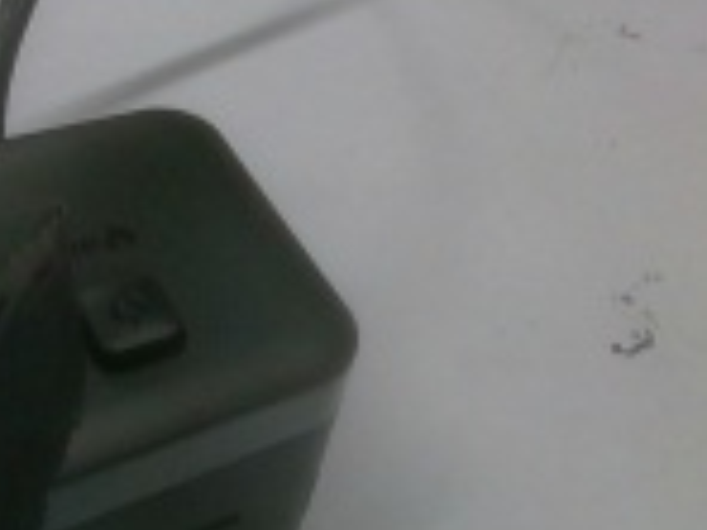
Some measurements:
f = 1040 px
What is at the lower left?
It looks like a dark, boxy device with rounded corners, partly out of view.

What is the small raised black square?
It appears to be a button.

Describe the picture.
A blurry close-up shows the corner of a dark, boxy object with a raised black button-like square, against a pale surface with a few dark marks.

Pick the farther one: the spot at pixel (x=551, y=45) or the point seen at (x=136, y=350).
spot at pixel (x=551, y=45)

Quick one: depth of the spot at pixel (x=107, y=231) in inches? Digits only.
5.8

